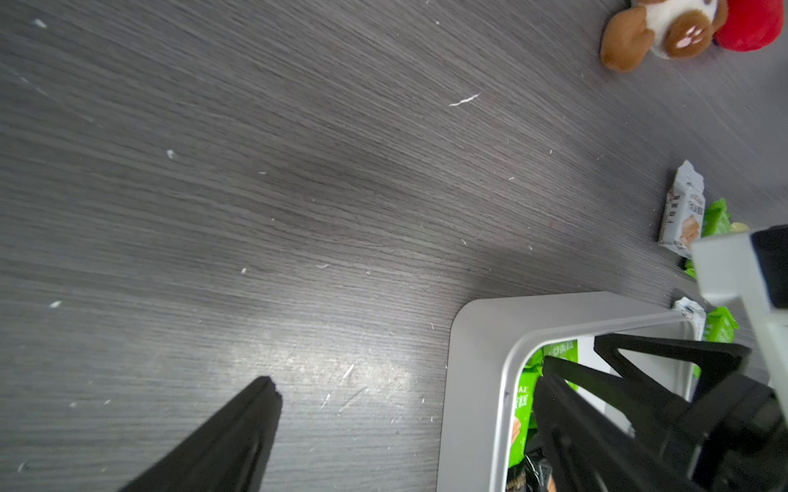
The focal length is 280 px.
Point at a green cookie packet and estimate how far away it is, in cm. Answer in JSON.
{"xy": [523, 421], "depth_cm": 18.0}
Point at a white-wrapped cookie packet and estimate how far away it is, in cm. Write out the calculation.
Location: (685, 206)
Edge pixels: (676, 252), (693, 167)
Size in pixels = sqrt((693 - 676)^2 + (252 - 167)^2) = 87 px
Physical size ≈ 8.7 cm
Depth = focal length * physical size / size in pixels = 280 * 8.7 / 87 = 28.0 cm
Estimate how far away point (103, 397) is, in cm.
12.2
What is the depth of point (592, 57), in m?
0.217
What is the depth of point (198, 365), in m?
0.135
